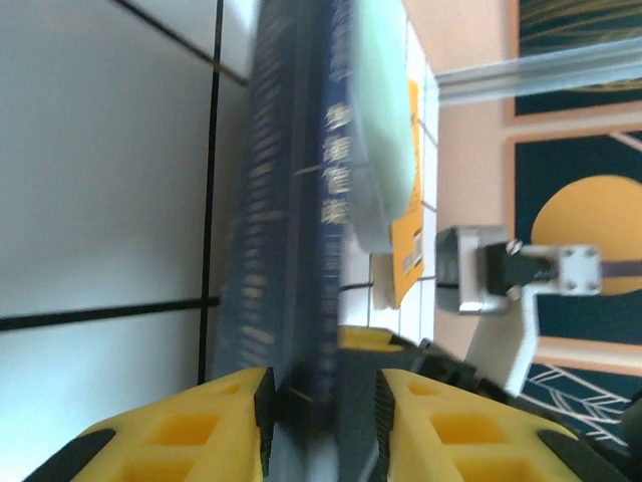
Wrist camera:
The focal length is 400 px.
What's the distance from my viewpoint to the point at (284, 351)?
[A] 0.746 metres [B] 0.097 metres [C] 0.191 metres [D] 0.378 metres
[B]
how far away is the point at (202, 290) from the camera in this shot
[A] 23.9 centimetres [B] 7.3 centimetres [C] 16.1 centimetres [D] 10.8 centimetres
[C]
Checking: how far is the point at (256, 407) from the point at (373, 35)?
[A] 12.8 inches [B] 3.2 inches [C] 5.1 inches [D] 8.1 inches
[D]
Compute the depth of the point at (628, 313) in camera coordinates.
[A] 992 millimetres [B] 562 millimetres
[B]
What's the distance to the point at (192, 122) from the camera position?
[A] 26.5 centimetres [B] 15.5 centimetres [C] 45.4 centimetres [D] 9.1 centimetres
[B]
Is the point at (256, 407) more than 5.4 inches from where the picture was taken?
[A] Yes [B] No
[B]
